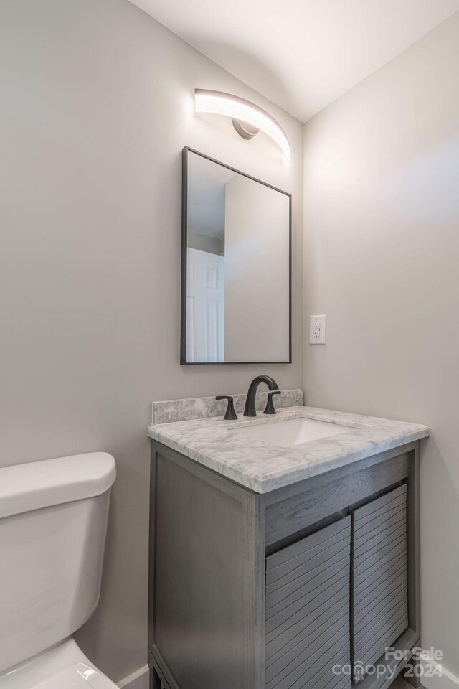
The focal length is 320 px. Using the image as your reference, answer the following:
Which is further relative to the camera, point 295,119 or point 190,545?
point 295,119

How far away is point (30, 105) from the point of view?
0.91m

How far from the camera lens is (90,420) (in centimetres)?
100

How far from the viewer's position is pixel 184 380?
3.99 feet

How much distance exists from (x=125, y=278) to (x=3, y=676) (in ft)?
3.39

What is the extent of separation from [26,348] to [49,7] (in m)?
1.00

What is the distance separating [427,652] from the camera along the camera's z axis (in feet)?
3.71

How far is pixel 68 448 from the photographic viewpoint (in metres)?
0.96

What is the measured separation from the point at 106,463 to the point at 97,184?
856 mm

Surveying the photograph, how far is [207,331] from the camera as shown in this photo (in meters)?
1.26

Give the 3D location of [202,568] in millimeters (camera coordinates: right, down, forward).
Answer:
(-73, 609, 876)

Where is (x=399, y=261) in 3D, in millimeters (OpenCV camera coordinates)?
(668, -325, 1265)

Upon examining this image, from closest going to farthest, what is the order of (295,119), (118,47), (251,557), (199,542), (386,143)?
(251,557)
(199,542)
(118,47)
(386,143)
(295,119)

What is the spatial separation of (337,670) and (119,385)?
1.03 m

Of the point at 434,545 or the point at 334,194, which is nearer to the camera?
the point at 434,545

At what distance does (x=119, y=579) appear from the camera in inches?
41.4

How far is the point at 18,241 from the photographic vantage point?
0.89m

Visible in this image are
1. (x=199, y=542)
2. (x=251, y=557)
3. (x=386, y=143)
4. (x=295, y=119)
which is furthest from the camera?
(x=295, y=119)

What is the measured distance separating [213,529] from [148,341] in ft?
2.03

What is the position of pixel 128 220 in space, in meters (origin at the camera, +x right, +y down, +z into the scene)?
(-0.34, -0.42, 1.09)

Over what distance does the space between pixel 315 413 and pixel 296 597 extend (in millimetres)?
715

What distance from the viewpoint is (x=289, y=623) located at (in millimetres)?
762

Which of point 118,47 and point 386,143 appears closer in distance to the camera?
point 118,47
